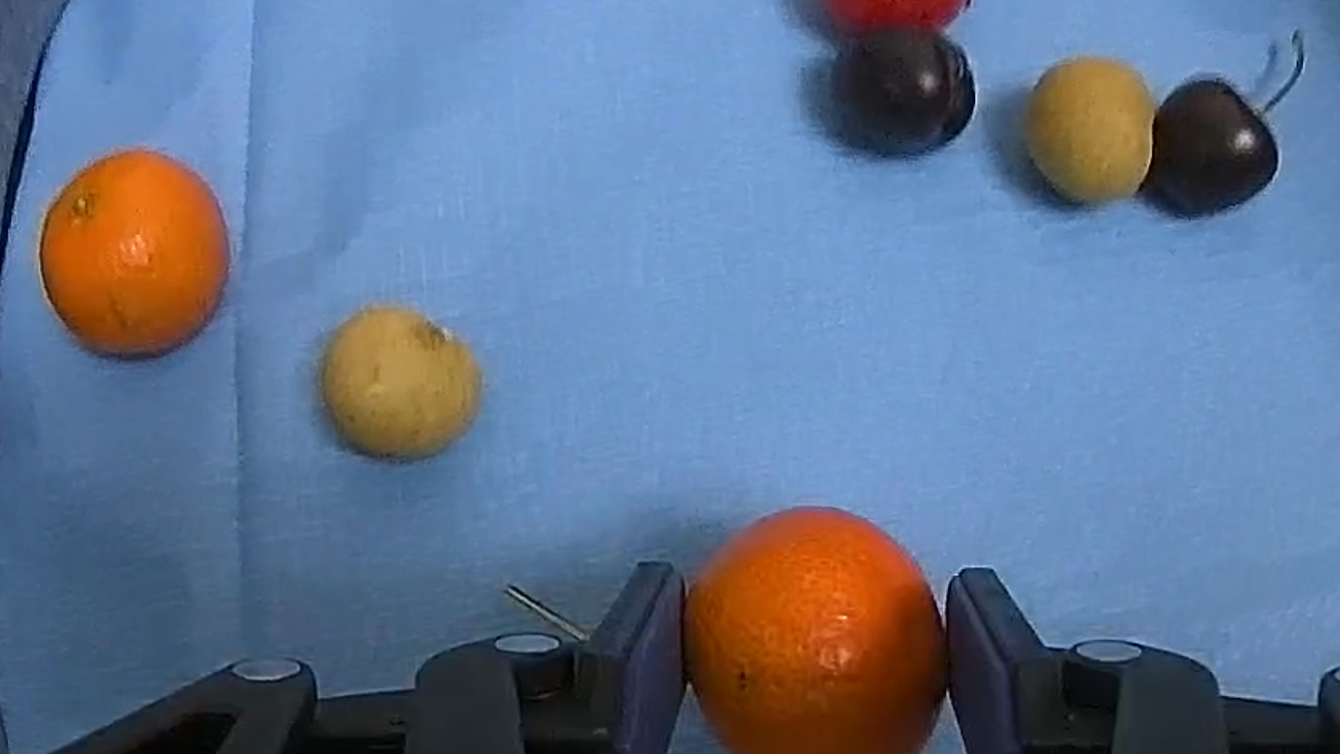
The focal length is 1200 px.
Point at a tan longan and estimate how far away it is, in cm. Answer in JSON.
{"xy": [400, 383], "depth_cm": 19.1}
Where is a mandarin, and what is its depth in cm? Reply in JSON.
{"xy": [813, 648], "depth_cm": 13.5}
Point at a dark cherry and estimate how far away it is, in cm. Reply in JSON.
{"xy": [902, 94], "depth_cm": 22.8}
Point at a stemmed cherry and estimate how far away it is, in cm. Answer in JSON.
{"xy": [1212, 145], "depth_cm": 22.7}
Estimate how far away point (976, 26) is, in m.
0.256
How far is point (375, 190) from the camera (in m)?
0.230
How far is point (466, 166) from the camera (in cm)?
23.3
